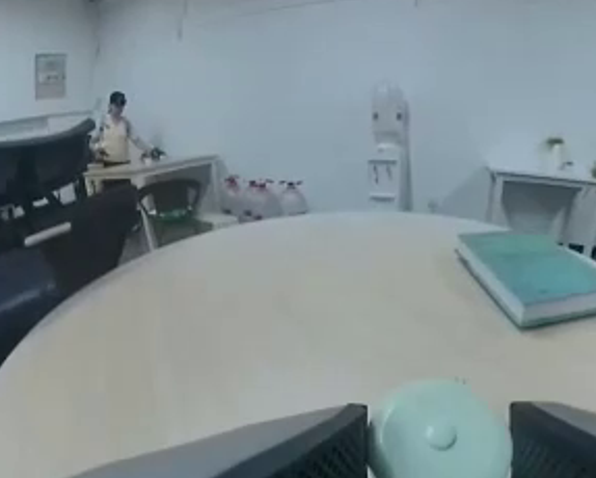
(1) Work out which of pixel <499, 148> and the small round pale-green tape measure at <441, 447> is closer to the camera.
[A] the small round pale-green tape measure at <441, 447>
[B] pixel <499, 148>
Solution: [A] the small round pale-green tape measure at <441, 447>
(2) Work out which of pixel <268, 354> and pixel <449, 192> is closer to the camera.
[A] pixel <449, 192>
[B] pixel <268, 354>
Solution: [B] pixel <268, 354>
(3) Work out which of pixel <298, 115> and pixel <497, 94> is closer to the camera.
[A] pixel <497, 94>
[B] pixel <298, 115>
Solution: [A] pixel <497, 94>
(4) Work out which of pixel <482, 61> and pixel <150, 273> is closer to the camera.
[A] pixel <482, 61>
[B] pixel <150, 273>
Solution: [B] pixel <150, 273>
